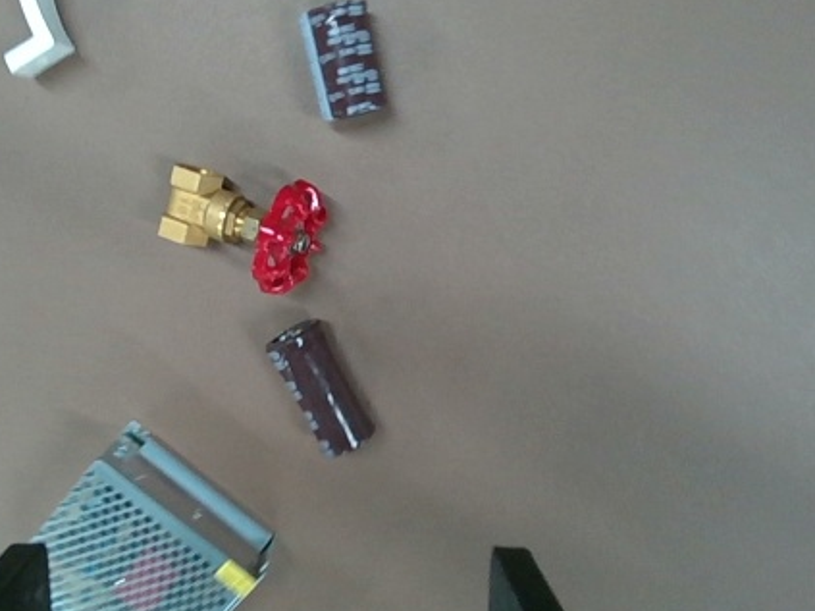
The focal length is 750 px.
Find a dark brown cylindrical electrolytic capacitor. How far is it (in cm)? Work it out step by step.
Location: (303, 355)
Endpoints: (290, 328), (351, 450)
Size in pixels = sqrt((351 - 290)**2 + (450 - 328)**2) = 136 px
True size ~ 6.4 cm
Depth = focal length * true size / size in pixels = 750 * 6.4 / 136 = 35.3 cm
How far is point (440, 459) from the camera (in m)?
0.379
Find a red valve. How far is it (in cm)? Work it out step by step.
Location: (286, 243)
Endpoints: (276, 294), (304, 182)
Size in pixels = sqrt((304 - 276)**2 + (294 - 182)**2) = 115 px
True size ~ 5.1 cm
Depth = focal length * true size / size in pixels = 750 * 5.1 / 115 = 33.3 cm
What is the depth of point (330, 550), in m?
0.397
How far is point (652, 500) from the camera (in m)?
0.371
